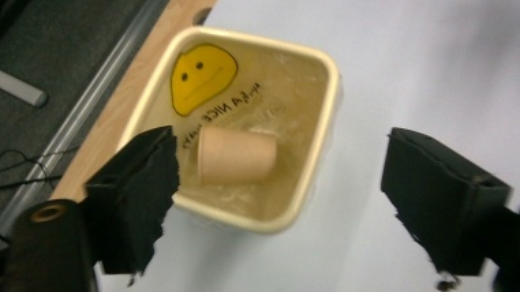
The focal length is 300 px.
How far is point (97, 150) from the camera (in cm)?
45.1
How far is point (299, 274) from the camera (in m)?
0.328
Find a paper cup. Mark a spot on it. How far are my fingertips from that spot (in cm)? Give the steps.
Where the fingertips would meet: pixel (277, 156), depth: about 11.4 cm
Paper cup: pixel (236, 153), depth: about 31.5 cm
Forward = object depth - fingertip depth = 31.5 - 11.4 = 20.1 cm
Right of the fingertips: about -2.6 cm
Down from the fingertips: about 1.0 cm
Straight-line distance = sqrt(forward^2 + right^2 + down^2) = sqrt(20.1^2 + (-2.6)^2 + 1.0^2) = 20.3 cm
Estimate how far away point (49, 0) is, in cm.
156.9
